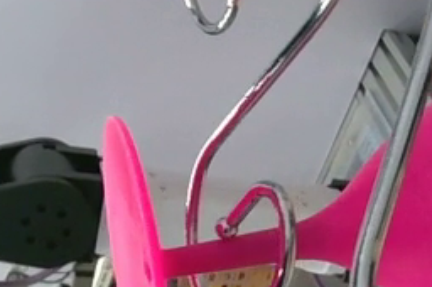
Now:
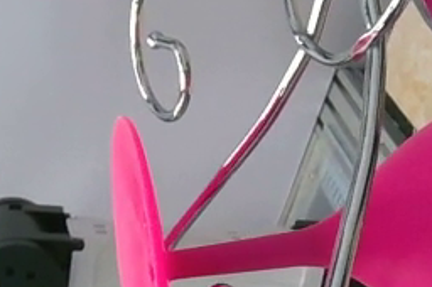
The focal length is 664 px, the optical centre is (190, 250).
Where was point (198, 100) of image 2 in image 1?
[238, 58]
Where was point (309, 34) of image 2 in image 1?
out of view
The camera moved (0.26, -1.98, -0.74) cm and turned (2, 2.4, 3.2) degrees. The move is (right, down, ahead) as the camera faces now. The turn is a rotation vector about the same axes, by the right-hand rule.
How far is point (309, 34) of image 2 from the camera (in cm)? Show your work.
Match in image 1: out of view, so can't triangulate
Depth ≈ 15.1 cm
